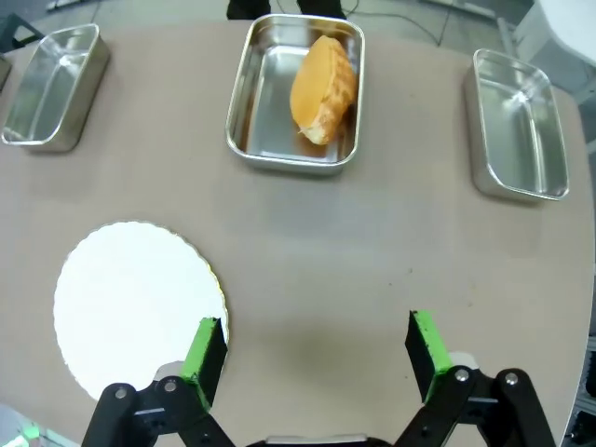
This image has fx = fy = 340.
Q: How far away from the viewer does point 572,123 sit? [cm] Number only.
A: 37.1
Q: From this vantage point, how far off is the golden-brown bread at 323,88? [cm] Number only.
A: 30.4
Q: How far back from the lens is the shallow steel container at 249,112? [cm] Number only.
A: 35.8
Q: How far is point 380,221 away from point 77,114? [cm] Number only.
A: 39.2
